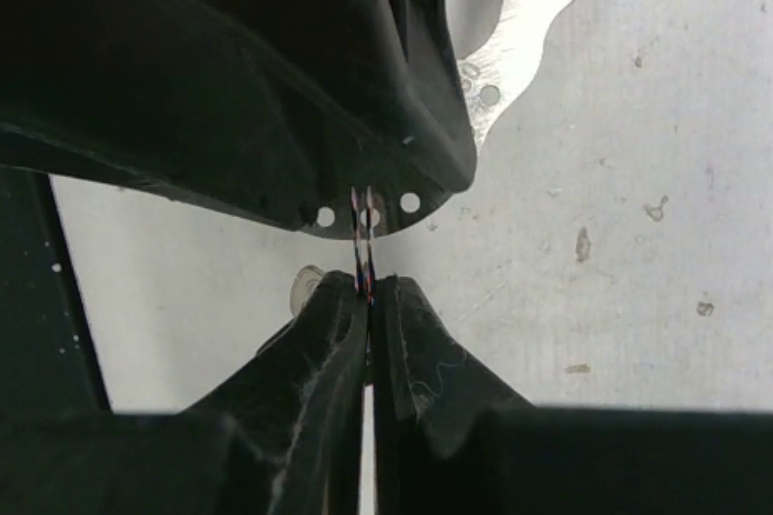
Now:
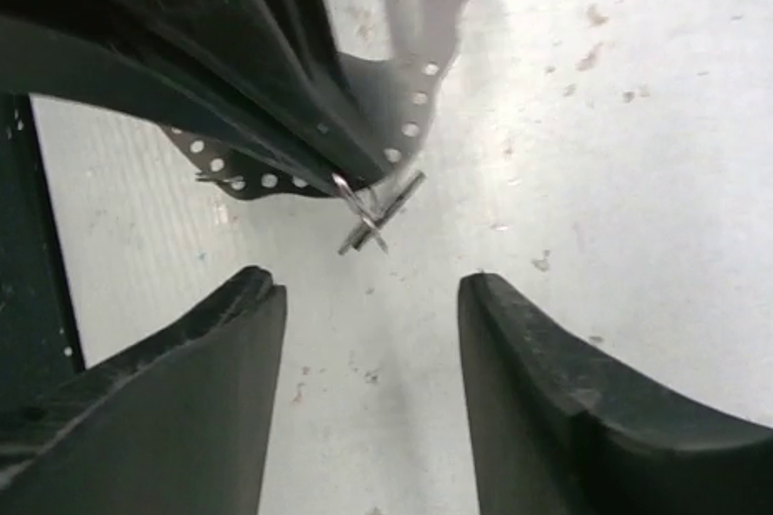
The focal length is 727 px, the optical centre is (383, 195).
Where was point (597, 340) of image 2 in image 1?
[706, 307]
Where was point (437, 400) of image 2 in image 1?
[500, 358]
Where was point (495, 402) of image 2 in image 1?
on the gripper
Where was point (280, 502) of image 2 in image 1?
hidden
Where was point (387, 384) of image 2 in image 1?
hidden
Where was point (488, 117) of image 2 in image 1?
[619, 14]
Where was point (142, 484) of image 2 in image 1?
on the gripper
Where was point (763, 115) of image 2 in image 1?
out of view
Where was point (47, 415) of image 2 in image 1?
on the gripper
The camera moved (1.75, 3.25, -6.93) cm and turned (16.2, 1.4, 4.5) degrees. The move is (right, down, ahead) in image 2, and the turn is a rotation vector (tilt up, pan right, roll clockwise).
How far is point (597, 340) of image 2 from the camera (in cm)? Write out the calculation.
Same point in image 1: (706, 307)
Lens distortion: small
With the camera's turn undone = (706, 307) rotated by (-16.2, -1.4, -4.5) degrees = (728, 502)
Parallax in y = 502 - 340 = 162 px
Pixels from centre = 502 - 195 = 307 px
Depth = (focal length × move down - pixels from centre × move ahead) / parallax = (727 × 3.25 - 307 × (-6.93)) / 162 = (2362.75 - (-2127.51)) / 162 = 4490.26 / 162 = 27.7 cm
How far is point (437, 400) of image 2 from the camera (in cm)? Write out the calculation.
Same point in image 1: (500, 358)
Lens distortion: small
With the camera's turn undone = (500, 358) rotated by (-16.2, -1.4, -4.5) degrees = (516, 583)
Parallax in y = 583 - 400 = 183 px
Pixels from centre = 583 - 195 = 388 px
Depth = (focal length × move down - pixels from centre × move ahead) / parallax = (727 × 3.25 - 388 × (-6.93)) / 183 = (2362.75 - (-2688.84)) / 183 = 5051.59 / 183 = 27.6 cm
